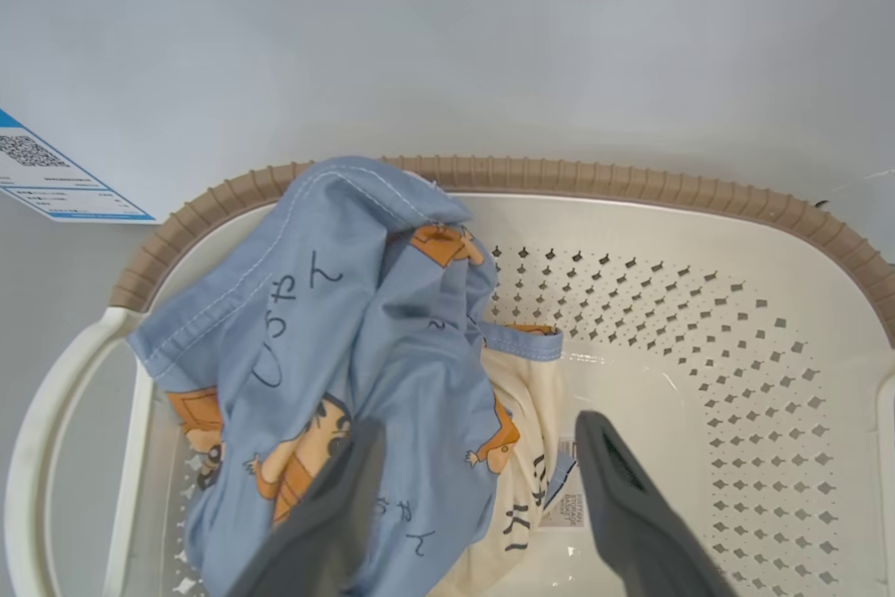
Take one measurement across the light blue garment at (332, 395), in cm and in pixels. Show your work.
Physical size ≈ 13.2 cm
Opposite edges: (215, 268), (468, 543)
Apparent size = √((468 - 215)² + (543 - 268)²) = 374 px
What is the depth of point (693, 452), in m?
0.277
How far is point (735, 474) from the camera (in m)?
0.253
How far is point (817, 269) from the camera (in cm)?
18.0
